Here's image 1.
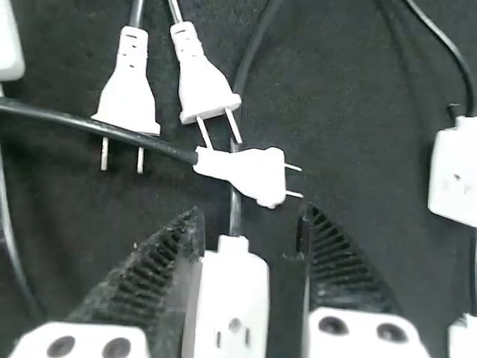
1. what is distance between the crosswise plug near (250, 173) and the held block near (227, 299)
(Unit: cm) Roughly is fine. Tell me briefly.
Looks like 5 cm.
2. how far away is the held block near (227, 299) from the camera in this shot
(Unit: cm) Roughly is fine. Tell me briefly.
The camera is 13 cm from the held block near (227, 299).
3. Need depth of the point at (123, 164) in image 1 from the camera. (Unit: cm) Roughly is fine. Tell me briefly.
Close to 13 cm.
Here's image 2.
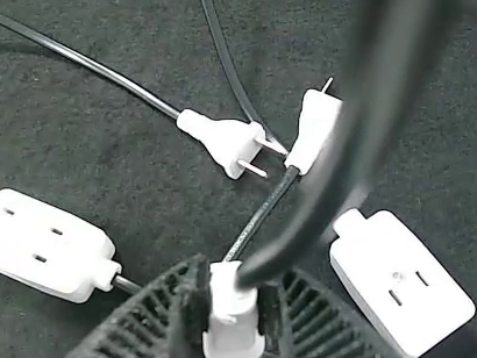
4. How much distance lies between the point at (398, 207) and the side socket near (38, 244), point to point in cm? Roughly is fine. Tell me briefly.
About 14 cm.
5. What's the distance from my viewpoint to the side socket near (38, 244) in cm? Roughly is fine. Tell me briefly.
20 cm from the camera.
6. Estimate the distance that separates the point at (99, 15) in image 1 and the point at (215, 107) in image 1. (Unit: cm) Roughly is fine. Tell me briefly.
5 cm
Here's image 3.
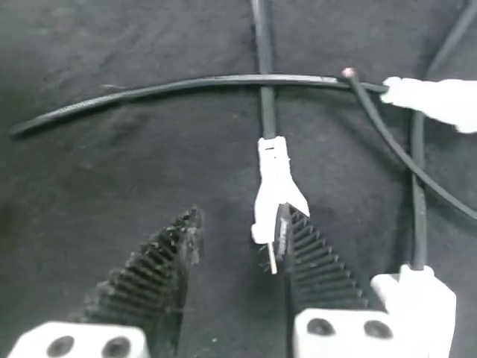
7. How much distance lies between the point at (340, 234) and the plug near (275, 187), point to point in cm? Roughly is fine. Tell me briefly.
Straight line: 4 cm.
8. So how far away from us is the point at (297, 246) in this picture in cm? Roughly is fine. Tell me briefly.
10 cm, roughly.
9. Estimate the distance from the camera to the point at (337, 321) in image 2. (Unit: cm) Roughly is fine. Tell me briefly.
Around 10 cm.
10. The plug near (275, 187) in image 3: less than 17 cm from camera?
yep
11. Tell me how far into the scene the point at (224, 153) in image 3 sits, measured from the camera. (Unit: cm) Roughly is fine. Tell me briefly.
It's about 12 cm away.
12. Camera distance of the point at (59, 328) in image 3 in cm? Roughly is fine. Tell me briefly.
Maybe 7 cm.
